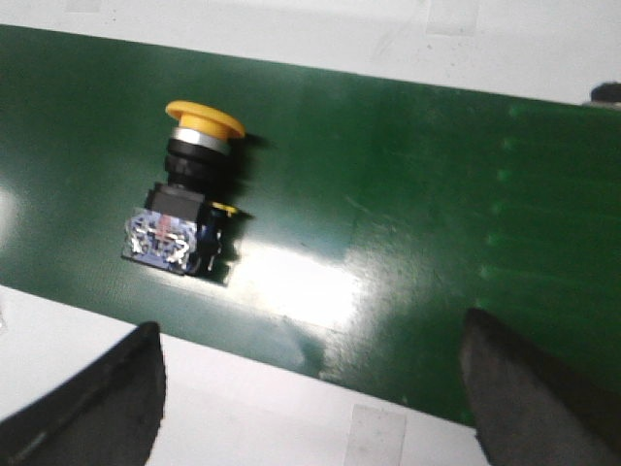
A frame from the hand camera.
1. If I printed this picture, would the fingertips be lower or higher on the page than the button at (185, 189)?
lower
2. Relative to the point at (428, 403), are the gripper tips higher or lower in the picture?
higher
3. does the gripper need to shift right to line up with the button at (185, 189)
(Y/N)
N
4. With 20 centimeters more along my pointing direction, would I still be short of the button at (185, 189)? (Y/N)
N
